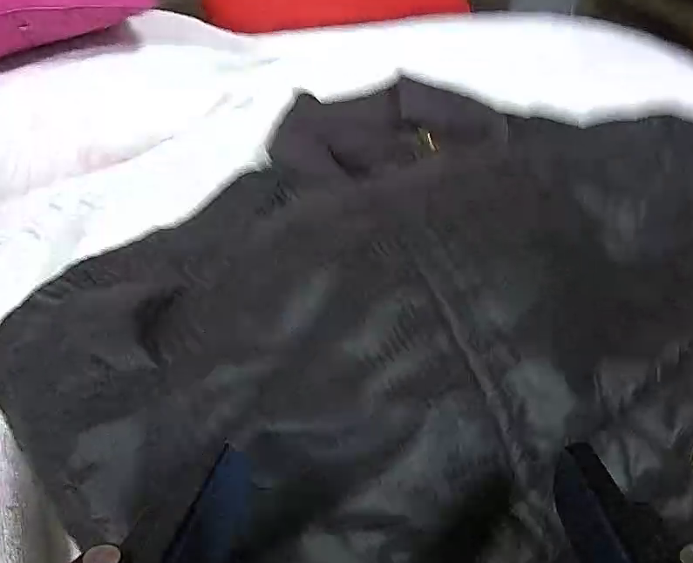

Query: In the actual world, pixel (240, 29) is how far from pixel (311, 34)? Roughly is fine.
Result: 117 mm
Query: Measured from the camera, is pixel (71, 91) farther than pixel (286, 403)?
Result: yes
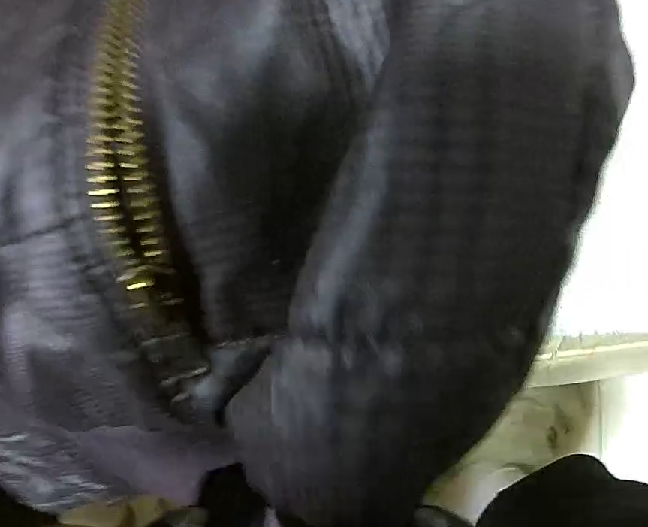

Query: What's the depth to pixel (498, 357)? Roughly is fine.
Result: 69 mm
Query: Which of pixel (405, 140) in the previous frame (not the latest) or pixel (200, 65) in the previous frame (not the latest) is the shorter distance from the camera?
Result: pixel (405, 140) in the previous frame (not the latest)
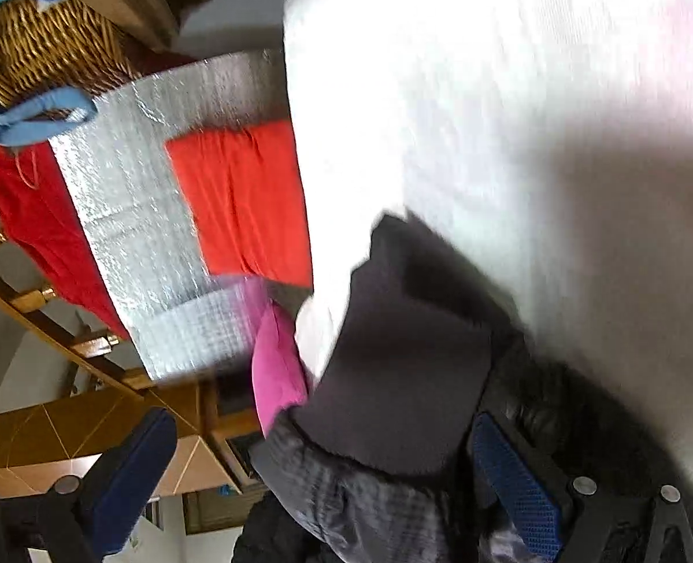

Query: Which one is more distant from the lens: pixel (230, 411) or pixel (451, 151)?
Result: pixel (230, 411)
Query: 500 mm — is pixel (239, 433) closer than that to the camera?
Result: no
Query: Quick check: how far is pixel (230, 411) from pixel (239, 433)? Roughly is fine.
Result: 82 mm
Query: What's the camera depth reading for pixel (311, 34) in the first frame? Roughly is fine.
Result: 580 mm
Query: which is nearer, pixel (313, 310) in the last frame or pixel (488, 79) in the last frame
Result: pixel (488, 79) in the last frame
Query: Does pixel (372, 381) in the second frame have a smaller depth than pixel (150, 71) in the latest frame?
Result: yes
